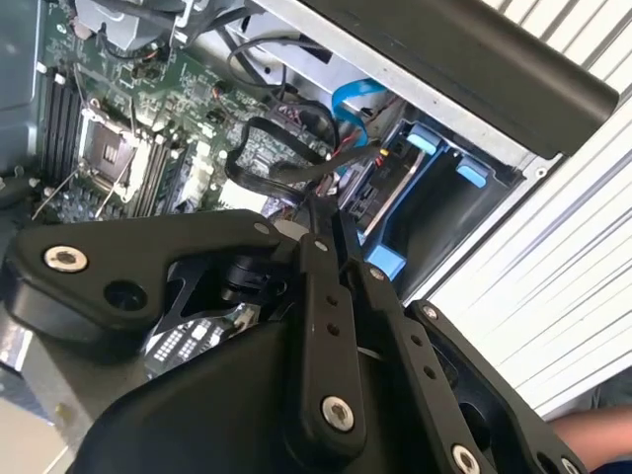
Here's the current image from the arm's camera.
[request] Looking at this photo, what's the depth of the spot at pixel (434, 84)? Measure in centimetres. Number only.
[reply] 17.8
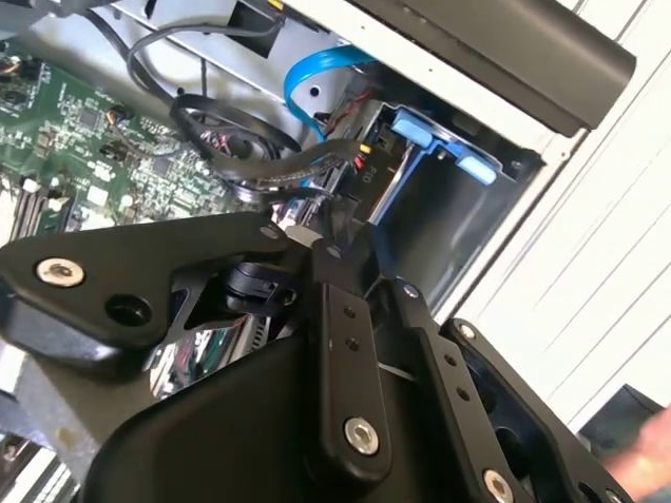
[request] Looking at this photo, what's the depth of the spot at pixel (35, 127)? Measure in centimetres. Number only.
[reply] 30.2
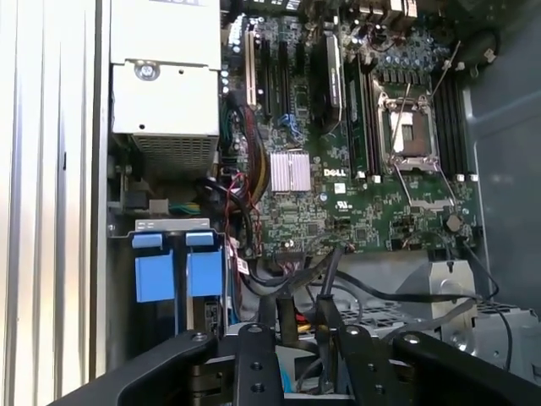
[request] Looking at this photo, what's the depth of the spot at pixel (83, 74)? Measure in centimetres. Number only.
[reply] 35.7
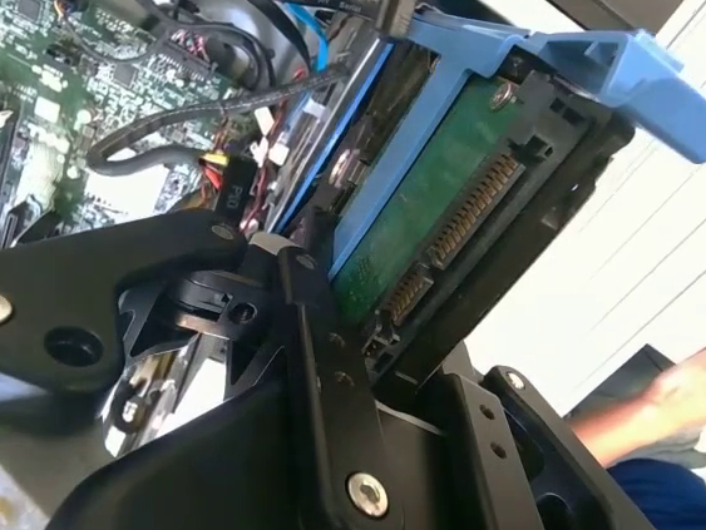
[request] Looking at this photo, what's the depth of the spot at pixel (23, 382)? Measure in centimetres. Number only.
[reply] 6.0
